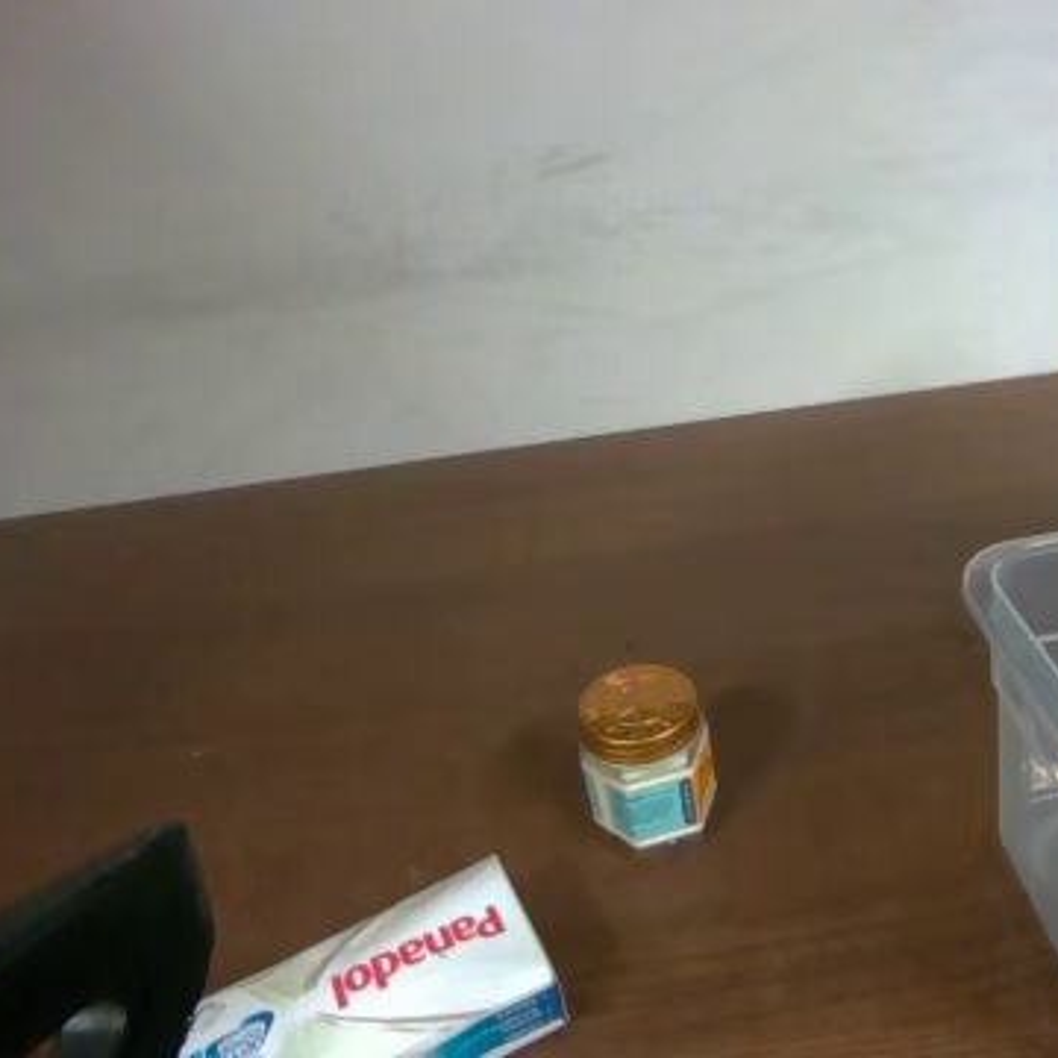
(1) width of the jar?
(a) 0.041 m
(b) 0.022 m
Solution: (a)
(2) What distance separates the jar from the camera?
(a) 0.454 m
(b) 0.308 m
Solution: (b)
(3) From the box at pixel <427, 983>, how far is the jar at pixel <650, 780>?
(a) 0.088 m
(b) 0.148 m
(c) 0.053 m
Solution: (a)
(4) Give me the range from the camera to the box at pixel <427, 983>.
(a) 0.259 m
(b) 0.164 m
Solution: (a)
